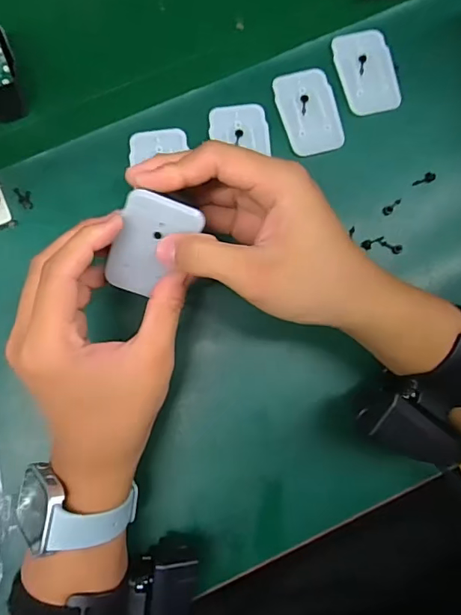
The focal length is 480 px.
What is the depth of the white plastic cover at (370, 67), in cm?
38.8
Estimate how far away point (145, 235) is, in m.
0.275
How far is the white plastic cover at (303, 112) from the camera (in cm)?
38.2
